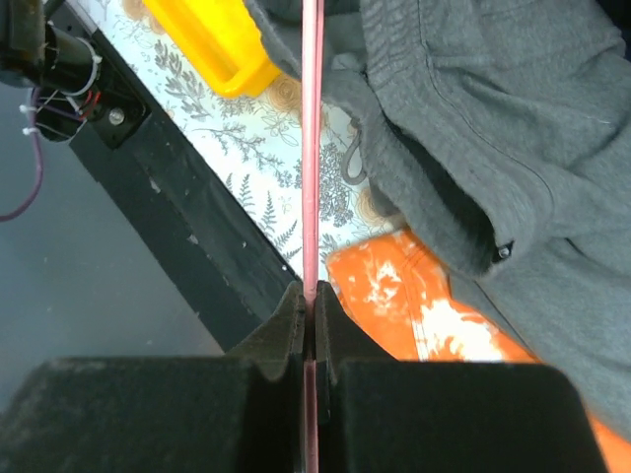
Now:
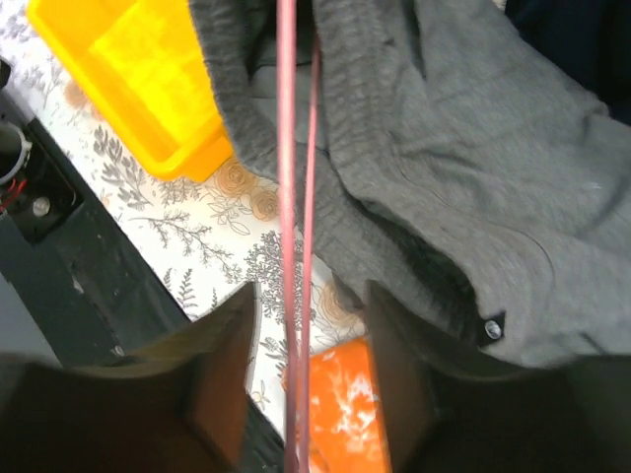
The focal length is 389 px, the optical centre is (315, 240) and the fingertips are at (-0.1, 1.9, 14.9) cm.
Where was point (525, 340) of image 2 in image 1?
[526, 253]
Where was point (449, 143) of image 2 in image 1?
[482, 65]
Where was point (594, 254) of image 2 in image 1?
[584, 188]
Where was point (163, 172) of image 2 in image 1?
[226, 92]
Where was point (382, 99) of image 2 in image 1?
[421, 10]
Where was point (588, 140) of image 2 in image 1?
[594, 77]
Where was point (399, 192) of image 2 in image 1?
[433, 121]
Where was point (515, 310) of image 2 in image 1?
[521, 237]
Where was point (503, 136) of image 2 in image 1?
[524, 64]
